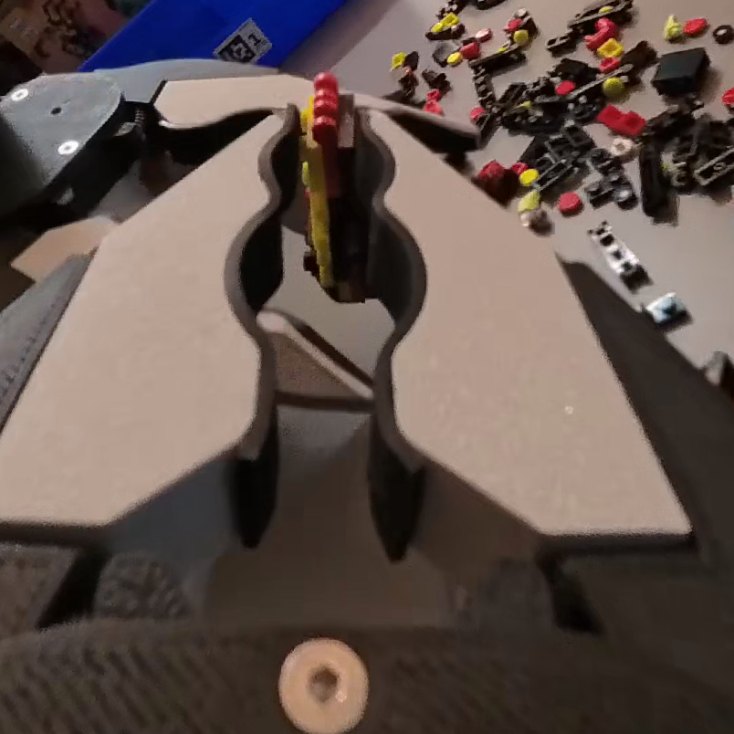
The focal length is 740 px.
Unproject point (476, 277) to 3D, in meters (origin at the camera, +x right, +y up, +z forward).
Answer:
(0.013, 0.013, 0.092)

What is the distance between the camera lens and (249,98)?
0.691 ft

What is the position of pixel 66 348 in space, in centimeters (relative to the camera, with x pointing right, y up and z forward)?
(-3.4, 0.3, 8.1)

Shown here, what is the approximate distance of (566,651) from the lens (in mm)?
60

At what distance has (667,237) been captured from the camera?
0.797 feet

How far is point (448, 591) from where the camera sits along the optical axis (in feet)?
0.744

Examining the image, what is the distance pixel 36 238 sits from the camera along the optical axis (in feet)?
0.632

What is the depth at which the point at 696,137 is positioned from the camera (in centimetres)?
25.0

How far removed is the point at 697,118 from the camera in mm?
261

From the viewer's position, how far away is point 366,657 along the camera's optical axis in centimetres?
5.9

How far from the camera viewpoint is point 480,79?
1.146 feet

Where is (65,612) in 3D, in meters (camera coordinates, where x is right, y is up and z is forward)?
(-0.025, -0.018, 0.065)
